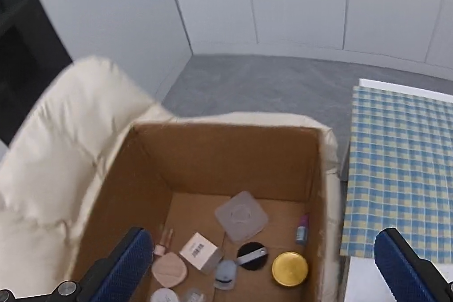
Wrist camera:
**Is the white carton at x=200, y=250 more than 0.1 m in width? Return a boolean.**
false

**Between the lipstick at x=301, y=229 and the cream cushioned chair at x=42, y=173, which is further from where the shot was taken?**
the lipstick

**At what distance from the camera does the pink compact at x=169, y=269 appear, in meters?**
roughly 0.448 m

